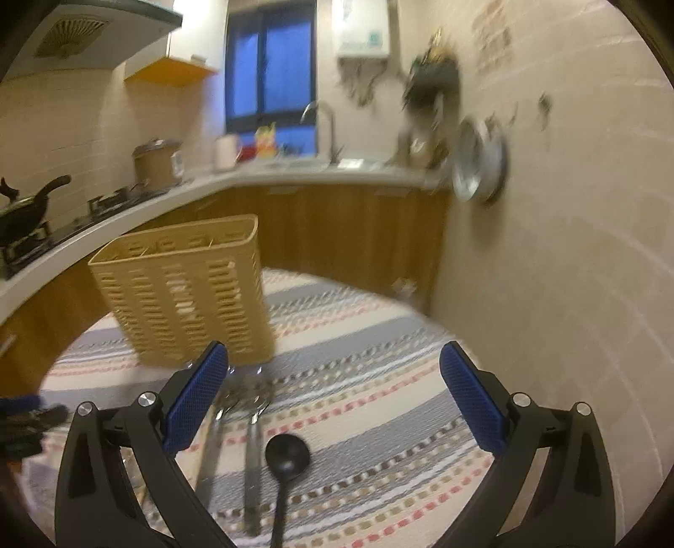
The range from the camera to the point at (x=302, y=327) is 33 centimeters.
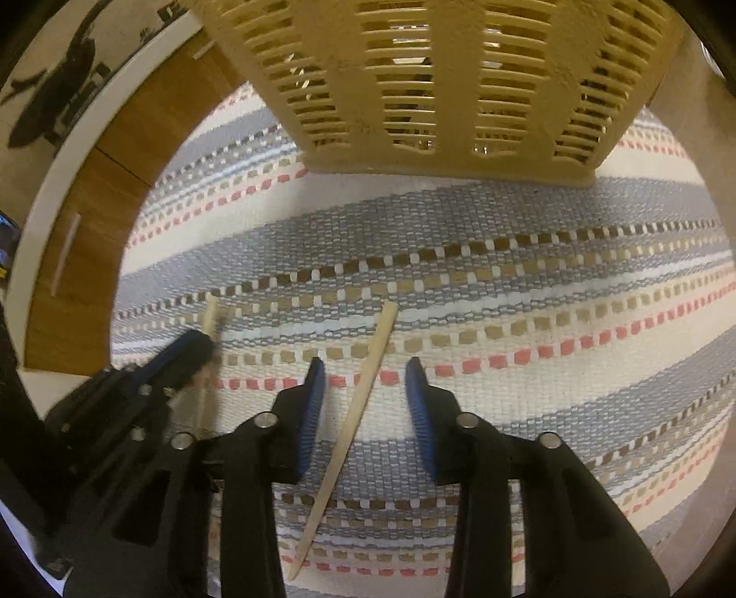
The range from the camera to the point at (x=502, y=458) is 6 centimeters.
